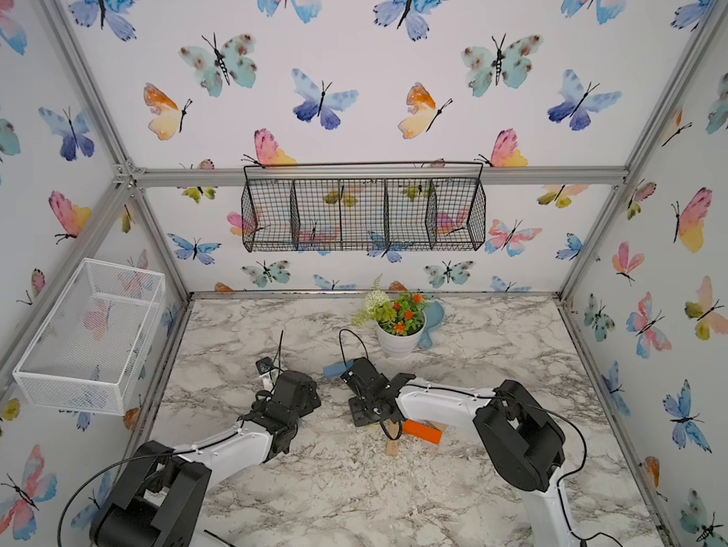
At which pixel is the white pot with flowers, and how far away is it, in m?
(401, 318), 0.991 m
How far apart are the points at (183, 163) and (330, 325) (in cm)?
55.1
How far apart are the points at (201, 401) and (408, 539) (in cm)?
58.7
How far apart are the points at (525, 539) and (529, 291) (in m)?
0.75
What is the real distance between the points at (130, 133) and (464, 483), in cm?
107.3
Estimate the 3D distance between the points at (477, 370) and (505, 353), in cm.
10.6
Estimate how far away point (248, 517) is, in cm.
83.3
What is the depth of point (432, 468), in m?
0.90
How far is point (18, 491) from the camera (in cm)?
67.6
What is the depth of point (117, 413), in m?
0.68
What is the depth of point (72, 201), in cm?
80.8
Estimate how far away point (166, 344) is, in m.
1.18
